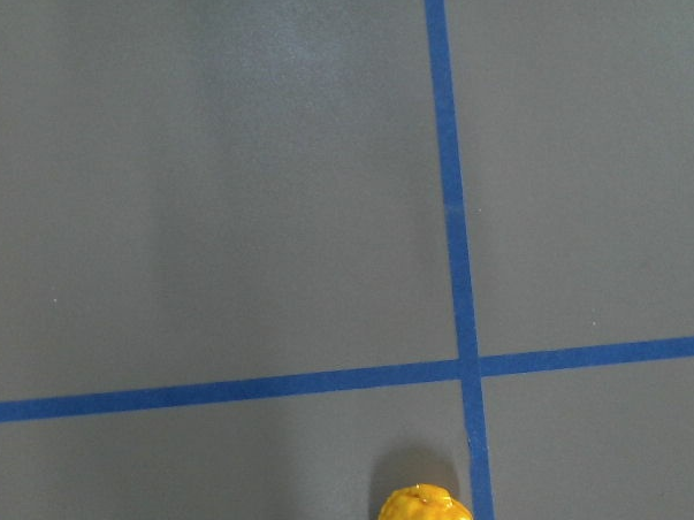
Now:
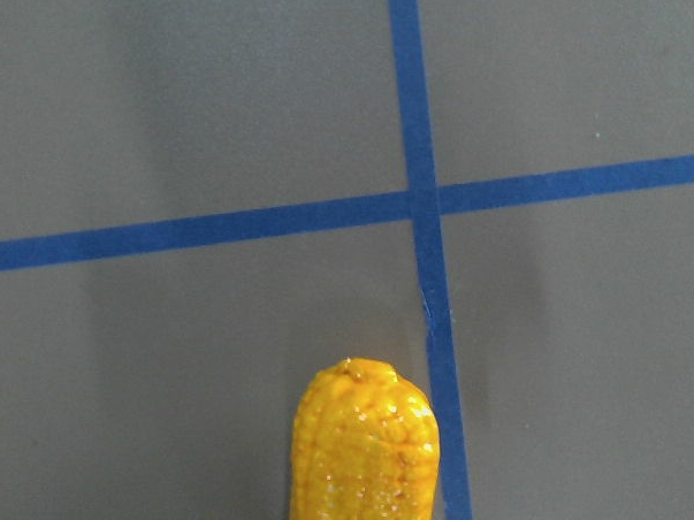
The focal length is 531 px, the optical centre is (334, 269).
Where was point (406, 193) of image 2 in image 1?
[457, 361]
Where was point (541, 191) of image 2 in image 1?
[553, 362]
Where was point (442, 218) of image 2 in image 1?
[482, 379]
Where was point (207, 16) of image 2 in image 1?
[325, 237]
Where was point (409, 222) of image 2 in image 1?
[458, 381]
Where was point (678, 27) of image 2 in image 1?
[652, 249]
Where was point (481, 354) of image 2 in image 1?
[509, 480]
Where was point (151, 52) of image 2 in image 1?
[286, 260]
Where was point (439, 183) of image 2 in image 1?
[480, 354]
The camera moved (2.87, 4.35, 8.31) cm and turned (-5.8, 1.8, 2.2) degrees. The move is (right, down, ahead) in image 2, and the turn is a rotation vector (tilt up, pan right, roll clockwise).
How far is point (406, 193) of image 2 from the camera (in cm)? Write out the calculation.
Same point in image 1: (457, 361)
Lens distortion: small
With the camera's turn undone = (457, 361) rotated by (5.8, -1.8, -2.2) degrees = (441, 302)
Disparity in y = 302 - 193 = 109 px
Pixels from centre = 302 - 269 = 33 px
Depth = (focal length · move down - pixels from centre · move ahead) / disparity = (531 · 4.35 - 33 · 8.31) / 109 = (2309.85 - 274.23) / 109 = 2035.62 / 109 = 18.7 cm
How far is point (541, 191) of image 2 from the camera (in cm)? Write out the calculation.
Same point in image 1: (553, 362)
Lens distortion: small
With the camera's turn undone = (553, 362) rotated by (5.8, -1.8, -2.2) degrees = (534, 299)
Disparity in y = 299 - 191 = 108 px
Pixels from centre = 299 - 269 = 30 px
Depth = (focal length · move down - pixels from centre · move ahead) / disparity = (531 · 4.35 - 30 · 8.31) / 108 = (2309.85 - 249.3) / 108 = 2060.55 / 108 = 19.1 cm
